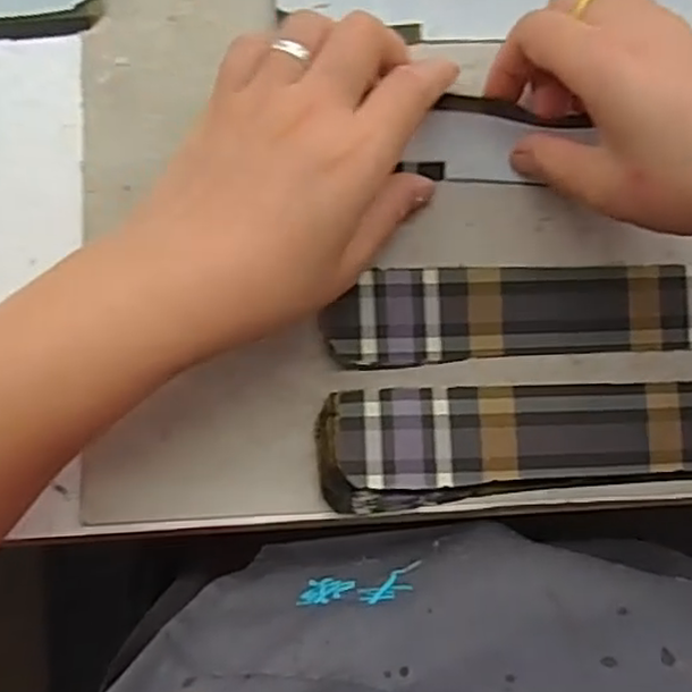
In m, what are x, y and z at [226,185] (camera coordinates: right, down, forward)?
(-0.036, -0.051, 0.244)

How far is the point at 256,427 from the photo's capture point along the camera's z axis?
0.307 m

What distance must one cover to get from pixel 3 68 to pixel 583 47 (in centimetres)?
21.4

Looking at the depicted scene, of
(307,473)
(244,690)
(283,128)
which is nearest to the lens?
(244,690)

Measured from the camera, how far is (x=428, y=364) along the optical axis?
0.306 m

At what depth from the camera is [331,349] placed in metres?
0.302

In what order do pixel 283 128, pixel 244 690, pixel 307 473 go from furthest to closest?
pixel 307 473, pixel 283 128, pixel 244 690

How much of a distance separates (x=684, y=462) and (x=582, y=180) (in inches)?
4.76

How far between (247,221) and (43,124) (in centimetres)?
11.2

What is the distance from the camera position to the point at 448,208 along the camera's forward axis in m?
0.306

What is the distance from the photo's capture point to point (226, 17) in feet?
0.987

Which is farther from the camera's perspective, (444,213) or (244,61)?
(444,213)

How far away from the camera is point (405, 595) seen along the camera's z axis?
249 millimetres

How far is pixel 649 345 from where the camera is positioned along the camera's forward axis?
0.308 meters

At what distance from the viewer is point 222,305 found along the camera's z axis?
0.237 metres

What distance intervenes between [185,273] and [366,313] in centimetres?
8.7

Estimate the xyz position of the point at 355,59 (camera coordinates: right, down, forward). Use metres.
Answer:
(0.004, -0.097, 0.256)

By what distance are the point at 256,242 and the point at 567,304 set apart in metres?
0.139

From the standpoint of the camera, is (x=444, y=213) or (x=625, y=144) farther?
(x=444, y=213)

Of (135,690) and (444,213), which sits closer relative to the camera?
(135,690)

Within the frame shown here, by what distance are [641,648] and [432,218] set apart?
0.562 ft

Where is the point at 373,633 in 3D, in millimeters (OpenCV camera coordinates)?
(9, 85, 235)

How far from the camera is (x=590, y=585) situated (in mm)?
249
